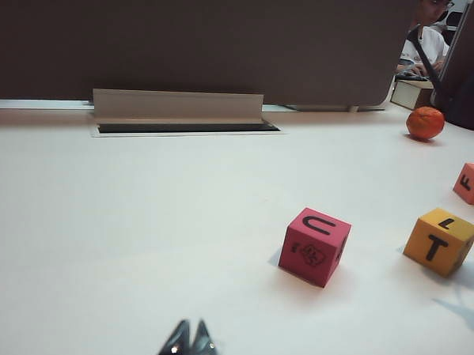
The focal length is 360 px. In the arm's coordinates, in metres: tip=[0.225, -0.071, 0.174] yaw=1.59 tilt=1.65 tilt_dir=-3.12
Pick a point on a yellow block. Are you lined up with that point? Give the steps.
Yellow block: at (441, 239)
Going straight down, the gripper lands: below the picture
Offset right in the picture ≈ 0.246 m
Offset up in the picture ≈ 0.260 m
Picture right, in the arm's axes = (cos(yaw), sin(yaw)) = (cos(1.59), sin(1.59)) = (-0.019, 1.000)
Picture up, in the arm's axes = (-sin(yaw), cos(yaw)) = (-1.000, -0.019)
Move = offset right × picture right + offset up × picture up = 0.246 × (-0.019, 1.000) + 0.260 × (-1.000, -0.019) = (-0.265, 0.241) m
Target = tip + move = (0.225, -0.071) + (-0.265, 0.241) = (-0.040, 0.170) m
Length of the move = √((-0.265)² + 0.241²) = 0.358 m
Lined up (within 0.02 m)? 0.358 ≥ 0.02, so no
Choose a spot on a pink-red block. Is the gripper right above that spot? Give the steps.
Pink-red block: at (316, 236)
Going straight down, the gripper lands: below the picture
Offset right in the picture ≈ 0.100 m
Offset up in the picture ≈ 0.221 m
Picture right, in the arm's axes = (cos(yaw), sin(yaw)) = (cos(1.59), sin(1.59)) = (-0.019, 1.000)
Picture up, in the arm's axes = (-sin(yaw), cos(yaw)) = (-1.000, -0.019)
Move = offset right × picture right + offset up × picture up = 0.100 × (-0.019, 1.000) + 0.221 × (-1.000, -0.019) = (-0.223, 0.096) m
Target = tip + move = (0.225, -0.071) + (-0.223, 0.096) = (0.002, 0.025) m
Length of the move = √((-0.223)² + 0.096²) = 0.243 m
Lined up (within 0.02 m)? 0.243 ≥ 0.02, so no
